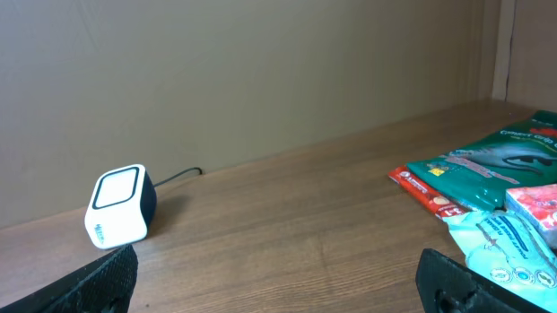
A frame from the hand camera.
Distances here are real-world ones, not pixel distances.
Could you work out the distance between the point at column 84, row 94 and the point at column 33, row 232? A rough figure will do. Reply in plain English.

roughly 295mm

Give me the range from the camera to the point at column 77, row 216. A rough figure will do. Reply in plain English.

Maybe 590mm.

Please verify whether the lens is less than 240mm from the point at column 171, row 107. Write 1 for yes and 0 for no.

0

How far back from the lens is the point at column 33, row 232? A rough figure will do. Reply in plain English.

Looks like 568mm.

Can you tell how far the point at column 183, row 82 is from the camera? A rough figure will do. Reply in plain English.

555mm from the camera.

